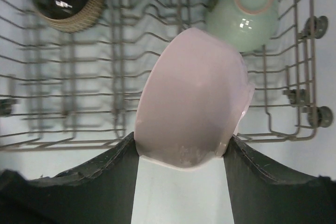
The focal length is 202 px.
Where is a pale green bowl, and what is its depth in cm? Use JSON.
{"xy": [242, 21], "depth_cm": 29.0}
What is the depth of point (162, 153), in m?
0.128
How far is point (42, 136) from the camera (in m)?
0.343
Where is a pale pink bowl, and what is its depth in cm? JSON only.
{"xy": [193, 98], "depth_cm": 11.7}
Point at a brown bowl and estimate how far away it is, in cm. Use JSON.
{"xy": [69, 9], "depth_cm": 28.8}
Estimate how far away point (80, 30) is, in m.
0.325
